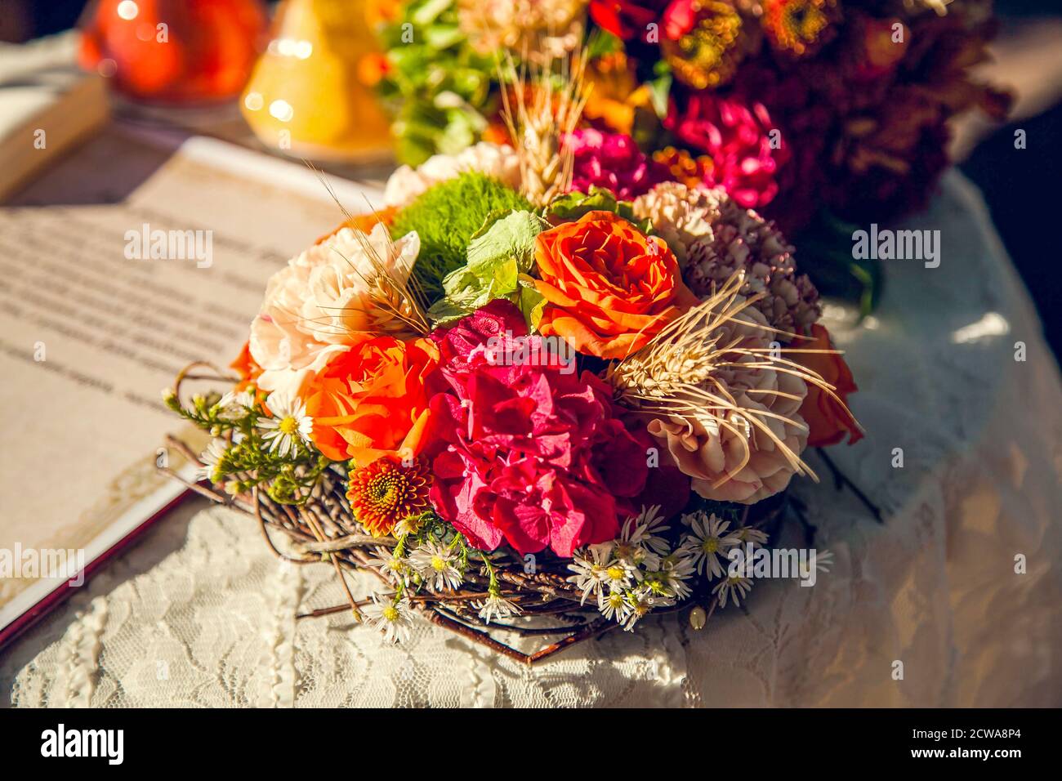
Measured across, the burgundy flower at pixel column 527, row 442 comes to 9.9 cm.
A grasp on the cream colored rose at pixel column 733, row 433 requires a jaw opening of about 7.6 cm.
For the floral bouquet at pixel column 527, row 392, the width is 26.7 cm.
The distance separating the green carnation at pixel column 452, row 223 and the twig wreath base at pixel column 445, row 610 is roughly 16.6 cm.
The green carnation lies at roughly 54.9 cm from the camera.
